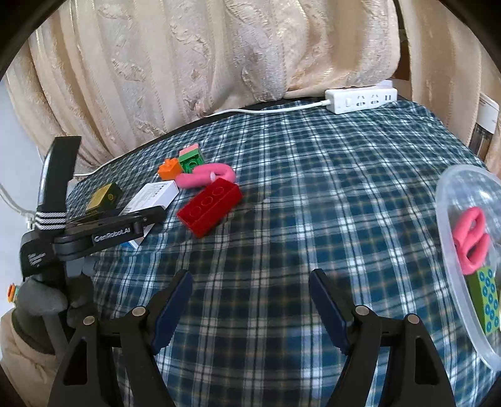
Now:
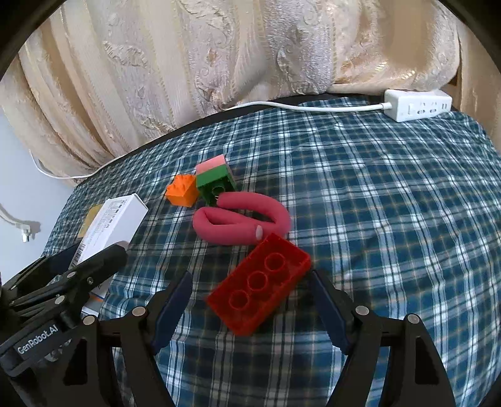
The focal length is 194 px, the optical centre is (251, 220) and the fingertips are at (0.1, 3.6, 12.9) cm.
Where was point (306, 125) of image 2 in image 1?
[261, 123]
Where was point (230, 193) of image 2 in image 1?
[200, 166]
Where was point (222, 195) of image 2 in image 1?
[195, 168]
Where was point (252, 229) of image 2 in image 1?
[208, 175]
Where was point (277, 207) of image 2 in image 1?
[227, 167]
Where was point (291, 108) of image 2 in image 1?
[254, 112]
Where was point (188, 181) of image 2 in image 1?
[174, 162]
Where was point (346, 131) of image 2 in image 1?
[289, 124]
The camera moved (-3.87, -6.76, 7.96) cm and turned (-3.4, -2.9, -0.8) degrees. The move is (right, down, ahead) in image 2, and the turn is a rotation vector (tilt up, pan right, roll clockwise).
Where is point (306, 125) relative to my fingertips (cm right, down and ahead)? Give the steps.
In image 1: (261, 123)
Lens distortion: too large to triangulate
Depth ≈ 23.5 cm
Right of the camera ≈ 7.4 cm
Down from the camera ≈ -13.0 cm
Offset = (right, down, depth) - fingertips = (7.4, -13.0, 23.5) - (0.1, 3.6, 12.9) = (7.3, -16.6, 10.6) cm
Is that point where the fingertips would close? no
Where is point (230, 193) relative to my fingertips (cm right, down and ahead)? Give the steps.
In image 1: (200, 166)
Lens distortion: too large to triangulate
Depth ≈ 16.7 cm
Right of the camera = (x - centre x) * depth / focal length = (230 - 251) * 16.7 / 194 = -1.8 cm
Down from the camera = (y - centre y) * depth / focal length = (193 - 220) * 16.7 / 194 = -2.3 cm
Offset = (right, down, depth) - fingertips = (-1.8, -2.3, 16.7) - (0.1, 3.6, 12.9) = (-1.9, -5.9, 3.8) cm
Is that point where the fingertips would close? no
